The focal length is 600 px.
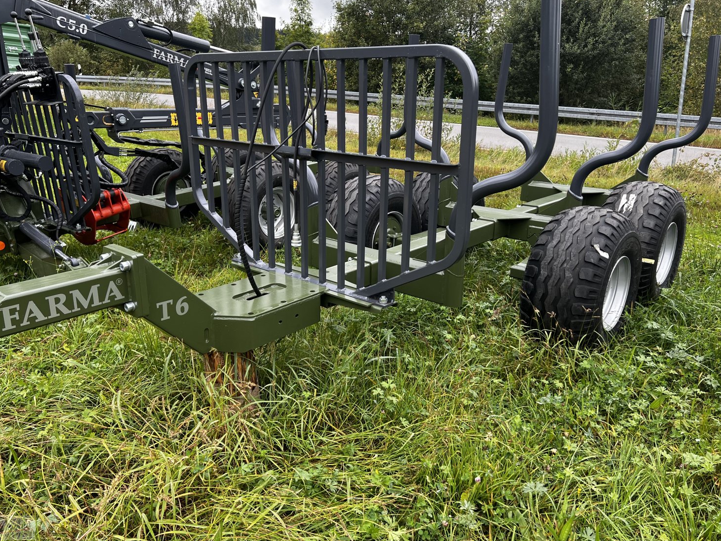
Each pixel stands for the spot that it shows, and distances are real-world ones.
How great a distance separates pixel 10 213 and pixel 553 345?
3761mm

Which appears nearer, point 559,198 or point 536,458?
point 536,458

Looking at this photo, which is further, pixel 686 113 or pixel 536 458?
pixel 686 113

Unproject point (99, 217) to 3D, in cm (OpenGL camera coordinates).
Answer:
(-182, 37, -419)

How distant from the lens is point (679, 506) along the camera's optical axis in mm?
2383

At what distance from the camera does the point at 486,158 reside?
36.4 feet

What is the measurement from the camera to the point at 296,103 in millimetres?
2845

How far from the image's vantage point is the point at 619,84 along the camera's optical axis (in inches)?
1060

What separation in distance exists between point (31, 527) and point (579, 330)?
2.79 metres

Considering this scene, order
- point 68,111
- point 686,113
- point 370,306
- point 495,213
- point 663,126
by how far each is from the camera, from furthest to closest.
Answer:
point 686,113, point 663,126, point 495,213, point 68,111, point 370,306

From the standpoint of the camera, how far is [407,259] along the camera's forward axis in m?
2.82

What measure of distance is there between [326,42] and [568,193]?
32799 mm

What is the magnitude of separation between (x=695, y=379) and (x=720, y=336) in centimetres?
55

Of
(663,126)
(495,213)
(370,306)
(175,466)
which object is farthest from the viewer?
(663,126)

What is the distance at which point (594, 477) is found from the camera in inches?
99.9

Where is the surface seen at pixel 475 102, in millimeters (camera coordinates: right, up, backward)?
(441, 647, -2314)

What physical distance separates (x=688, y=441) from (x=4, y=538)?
9.50 ft

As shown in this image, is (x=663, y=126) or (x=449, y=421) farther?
(x=663, y=126)

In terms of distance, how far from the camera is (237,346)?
2.68 m

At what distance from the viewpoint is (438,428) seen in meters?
2.74

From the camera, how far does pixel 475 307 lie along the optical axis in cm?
410

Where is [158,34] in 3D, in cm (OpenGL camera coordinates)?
(-185, 217, -549)

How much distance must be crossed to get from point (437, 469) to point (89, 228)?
293 centimetres
